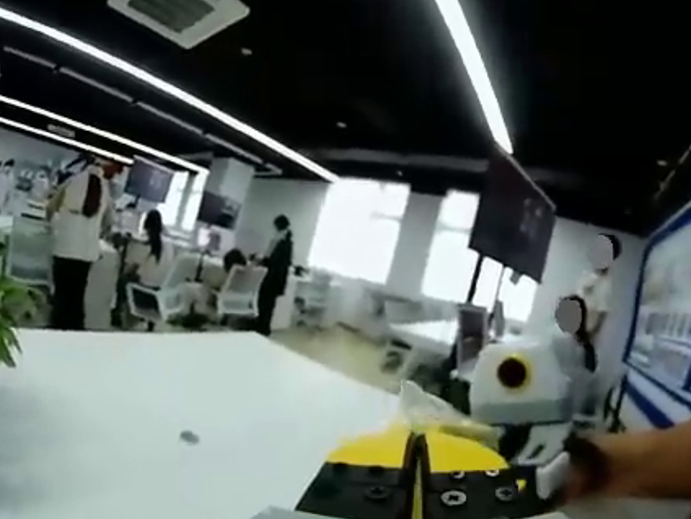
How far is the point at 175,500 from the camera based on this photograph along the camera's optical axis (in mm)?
367

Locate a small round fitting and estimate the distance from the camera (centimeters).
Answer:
(189, 439), 53.7 centimeters

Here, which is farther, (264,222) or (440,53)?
(264,222)

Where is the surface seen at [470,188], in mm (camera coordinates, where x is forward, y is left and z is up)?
(4723, -1789, 1048)

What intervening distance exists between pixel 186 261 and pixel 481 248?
93.50 inches

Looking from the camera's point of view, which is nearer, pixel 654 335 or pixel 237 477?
pixel 237 477

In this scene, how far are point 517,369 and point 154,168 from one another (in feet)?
11.438

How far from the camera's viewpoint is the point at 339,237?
18.160 ft

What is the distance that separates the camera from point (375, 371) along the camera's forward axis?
3.397 metres

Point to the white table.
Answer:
[123,449]

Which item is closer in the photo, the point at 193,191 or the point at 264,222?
the point at 193,191

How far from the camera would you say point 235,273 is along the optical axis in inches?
117.03

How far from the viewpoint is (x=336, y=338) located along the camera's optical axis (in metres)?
4.424

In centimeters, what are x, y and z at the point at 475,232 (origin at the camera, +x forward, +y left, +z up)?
(93.7, -36.8, 7.8)

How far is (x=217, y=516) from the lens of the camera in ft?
1.200

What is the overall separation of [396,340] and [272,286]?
1.584 m

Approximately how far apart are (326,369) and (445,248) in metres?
3.833

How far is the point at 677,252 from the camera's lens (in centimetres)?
203.4

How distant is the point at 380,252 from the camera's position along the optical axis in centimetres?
515.2
